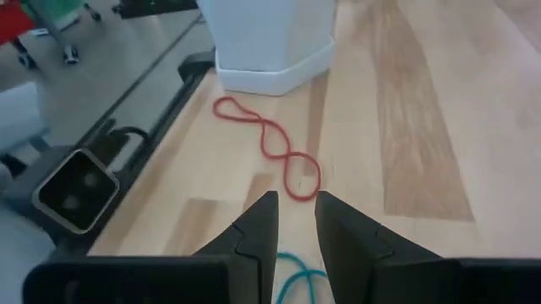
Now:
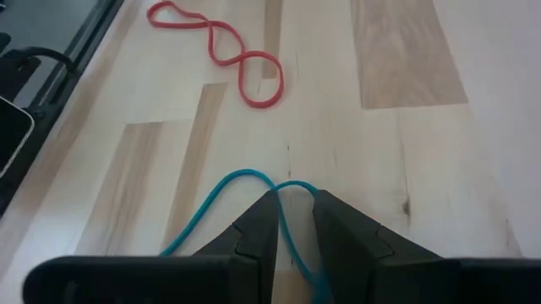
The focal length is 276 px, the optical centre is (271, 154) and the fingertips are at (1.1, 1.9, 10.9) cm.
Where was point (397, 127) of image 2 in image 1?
[414, 234]
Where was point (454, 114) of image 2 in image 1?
[463, 230]
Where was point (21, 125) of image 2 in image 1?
[108, 188]
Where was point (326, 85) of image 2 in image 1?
[356, 189]
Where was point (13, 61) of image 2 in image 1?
[114, 136]
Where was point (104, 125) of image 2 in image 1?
[169, 196]
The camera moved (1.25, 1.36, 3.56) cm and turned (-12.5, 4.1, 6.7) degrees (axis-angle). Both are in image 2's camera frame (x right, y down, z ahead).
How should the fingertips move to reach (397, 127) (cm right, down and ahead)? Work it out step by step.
In image 1: (414, 234)
Lens distortion: small
Corrected for the turn = (414, 234) rotated by (12.5, -4.1, -6.7) degrees = (390, 155)
Shift in y = 155 - 127 = 28 px
Pixels from centre = 155 - 154 = 1 px
Depth = (focal length * move down - pixels from centre * move ahead) / shift = (276 * 1.36 - 1 * 3.56) / 28 = (375.36 - 3.56) / 28 = 371.8 / 28 = 13.3 cm
Right of the camera = (x - centre x) * depth / focal length = (397 - 271) * 13.3 / 276 = 6.1 cm
Down from the camera = (y - centre y) * depth / focal length = (127 - 154) * 13.3 / 276 = -1.3 cm
Offset = (right, down, depth) - fingertips = (6.1, -1.3, 13.3) - (1.1, 1.9, 10.9) = (5.0, -3.2, 2.4) cm
Between the fingers? no
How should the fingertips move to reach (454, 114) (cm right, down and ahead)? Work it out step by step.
In image 1: (463, 230)
Lens distortion: small
Corrected for the turn = (463, 230) rotated by (12.5, -4.1, -6.7) degrees = (434, 146)
Shift in y = 146 - 114 = 32 px
Pixels from centre = 146 - 154 = -8 px
Depth = (focal length * move down - pixels from centre * move ahead) / shift = (276 * 1.36 - (-8) * 3.56) / 32 = (375.36 - (-28.48)) / 32 = 403.84 / 32 = 12.6 cm
Right of the camera = (x - centre x) * depth / focal length = (454 - 271) * 12.6 / 276 = 8.4 cm
Down from the camera = (y - centre y) * depth / focal length = (114 - 154) * 12.6 / 276 = -1.8 cm
Offset = (right, down, depth) - fingertips = (8.4, -1.8, 12.6) - (1.1, 1.9, 10.9) = (7.3, -3.7, 1.7) cm
Between the fingers? no
